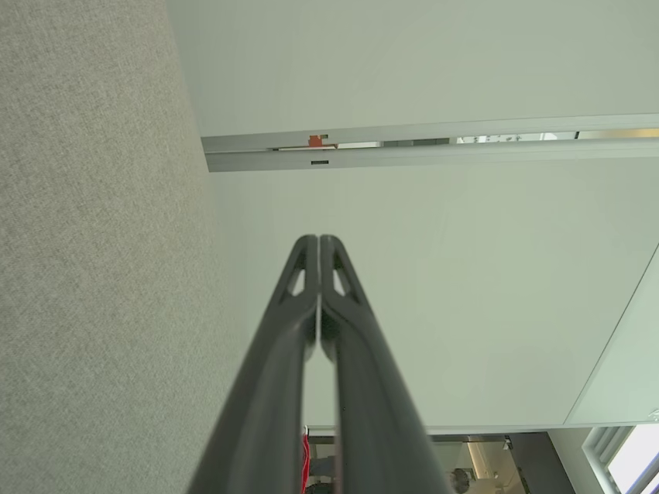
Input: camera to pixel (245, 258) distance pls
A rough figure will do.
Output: 89 cm.
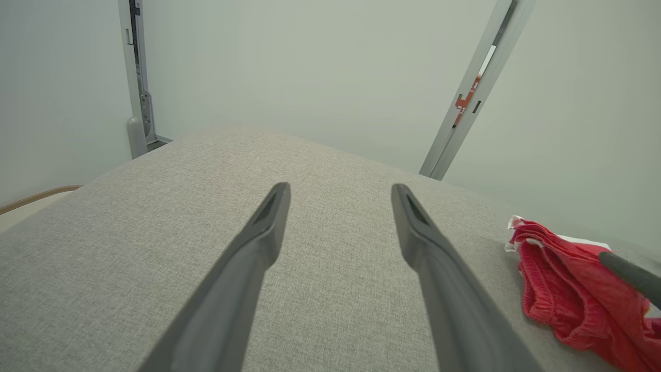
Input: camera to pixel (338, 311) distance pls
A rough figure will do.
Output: 21 cm.
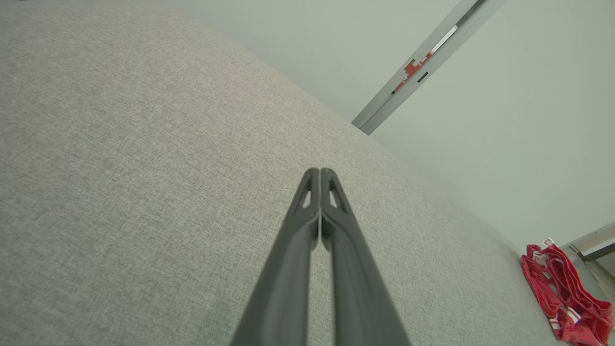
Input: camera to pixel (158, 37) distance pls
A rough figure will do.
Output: 30 cm.
